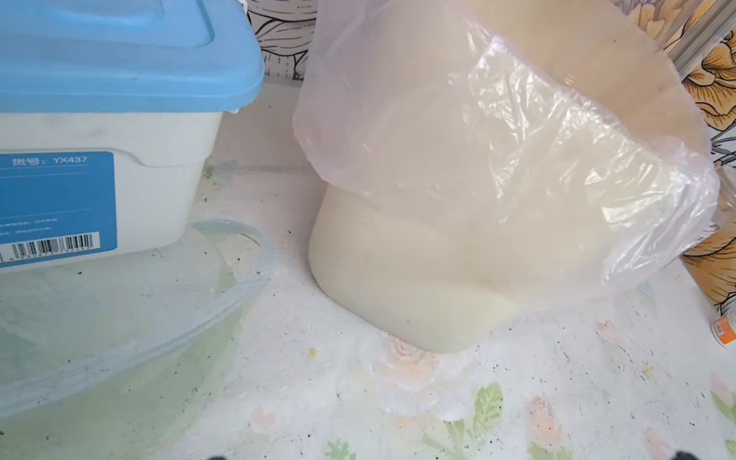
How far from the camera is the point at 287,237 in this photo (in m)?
0.43

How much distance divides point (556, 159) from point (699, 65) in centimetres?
77.1

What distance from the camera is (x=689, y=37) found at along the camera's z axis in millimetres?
707

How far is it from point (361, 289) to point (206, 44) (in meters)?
0.20

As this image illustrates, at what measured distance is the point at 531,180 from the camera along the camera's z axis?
0.21 metres

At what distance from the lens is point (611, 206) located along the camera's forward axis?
0.20m

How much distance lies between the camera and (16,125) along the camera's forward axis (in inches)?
9.46

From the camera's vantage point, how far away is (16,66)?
0.21 m

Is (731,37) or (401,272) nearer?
(401,272)

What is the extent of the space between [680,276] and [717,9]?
0.45 metres

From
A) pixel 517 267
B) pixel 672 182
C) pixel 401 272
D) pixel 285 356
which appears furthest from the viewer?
pixel 285 356

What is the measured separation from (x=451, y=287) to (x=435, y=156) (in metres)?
0.12

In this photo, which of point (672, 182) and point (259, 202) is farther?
point (259, 202)

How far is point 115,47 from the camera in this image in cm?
23.3

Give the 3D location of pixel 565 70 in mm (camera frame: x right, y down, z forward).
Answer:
(175, -132, 364)

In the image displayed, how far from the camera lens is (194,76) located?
0.24 metres

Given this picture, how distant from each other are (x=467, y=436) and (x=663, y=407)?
280 millimetres

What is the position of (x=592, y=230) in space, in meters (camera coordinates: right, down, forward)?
(0.112, 0.000, 0.203)

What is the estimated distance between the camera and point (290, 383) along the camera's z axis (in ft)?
1.16

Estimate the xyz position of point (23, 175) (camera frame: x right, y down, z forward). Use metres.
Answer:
(-0.173, -0.026, 0.269)

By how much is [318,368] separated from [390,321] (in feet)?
0.22

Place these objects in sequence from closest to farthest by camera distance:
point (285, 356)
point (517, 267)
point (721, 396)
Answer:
point (517, 267)
point (285, 356)
point (721, 396)

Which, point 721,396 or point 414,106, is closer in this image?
point 414,106
